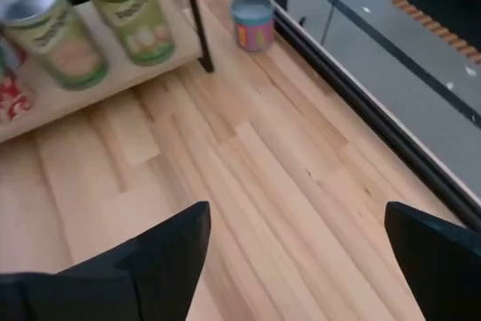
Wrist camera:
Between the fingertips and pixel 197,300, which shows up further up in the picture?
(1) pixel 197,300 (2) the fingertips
2
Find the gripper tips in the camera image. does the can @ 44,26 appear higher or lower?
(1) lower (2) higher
2
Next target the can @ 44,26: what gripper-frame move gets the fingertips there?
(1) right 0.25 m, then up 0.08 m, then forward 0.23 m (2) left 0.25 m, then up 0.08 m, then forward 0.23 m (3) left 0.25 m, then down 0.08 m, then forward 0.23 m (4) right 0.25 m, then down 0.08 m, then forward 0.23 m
2
